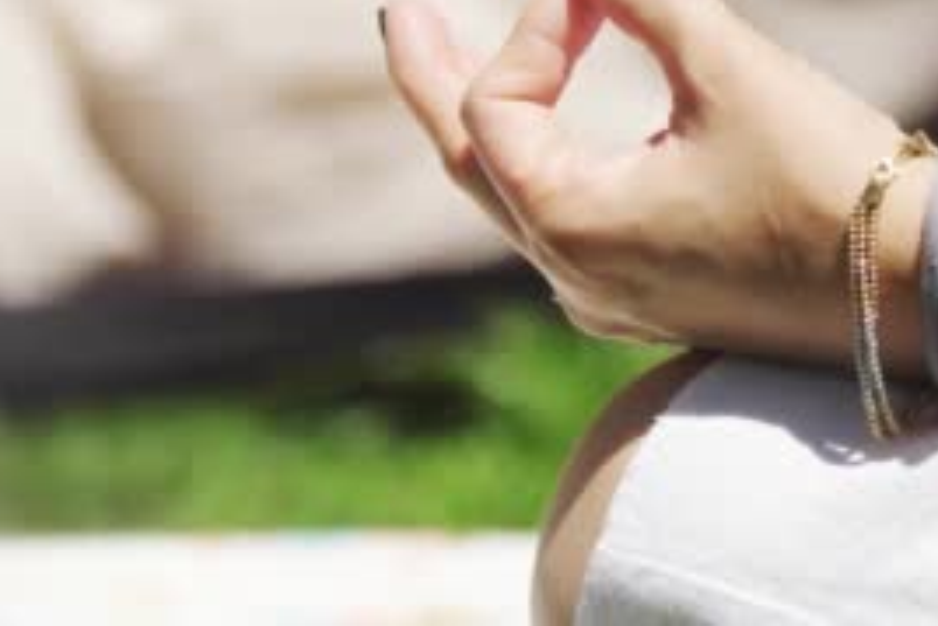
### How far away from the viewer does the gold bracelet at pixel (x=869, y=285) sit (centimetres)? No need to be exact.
84

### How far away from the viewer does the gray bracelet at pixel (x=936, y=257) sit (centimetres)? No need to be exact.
84

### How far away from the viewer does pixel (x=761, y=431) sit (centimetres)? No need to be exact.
84

